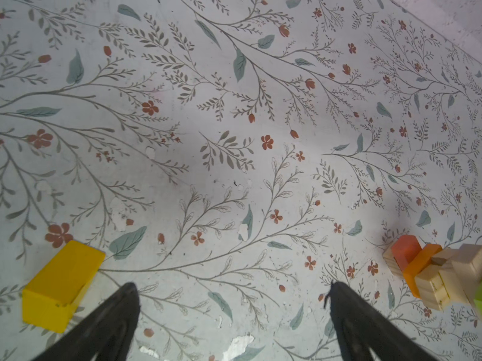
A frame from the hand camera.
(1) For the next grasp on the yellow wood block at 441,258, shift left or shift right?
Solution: right
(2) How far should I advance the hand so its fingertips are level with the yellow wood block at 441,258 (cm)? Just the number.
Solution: 9.4
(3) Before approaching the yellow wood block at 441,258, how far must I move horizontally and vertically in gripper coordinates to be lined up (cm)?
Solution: 22.0 to the right, 8.1 down
